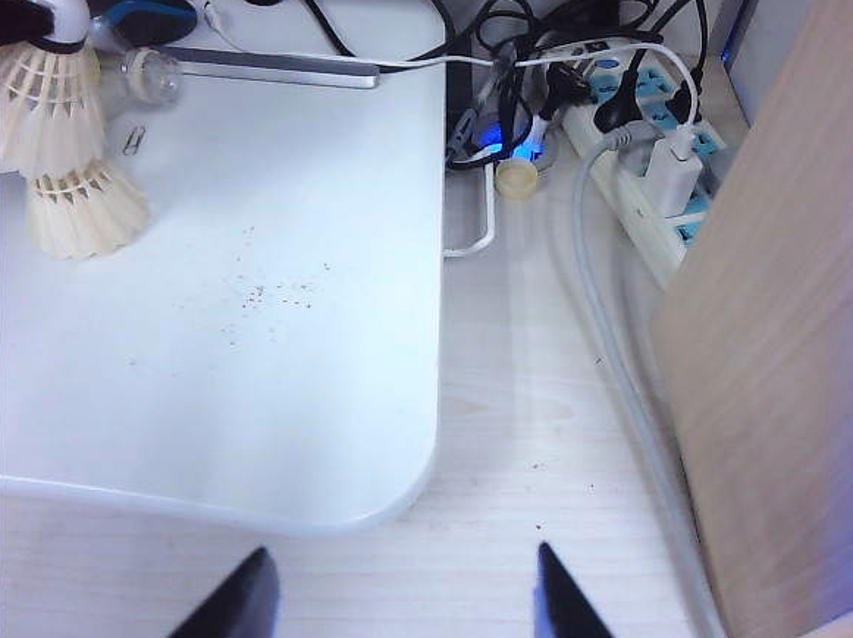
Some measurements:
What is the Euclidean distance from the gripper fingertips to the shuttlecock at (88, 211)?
About 12.6 inches
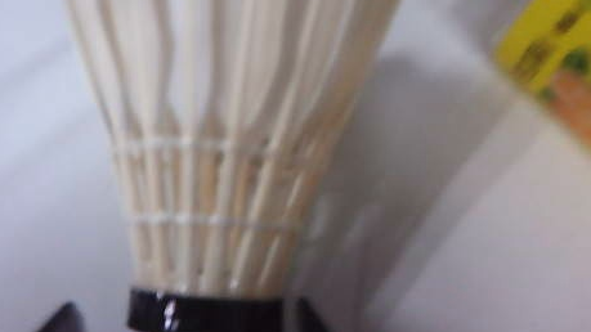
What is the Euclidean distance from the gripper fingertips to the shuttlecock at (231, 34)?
About 1.8 inches
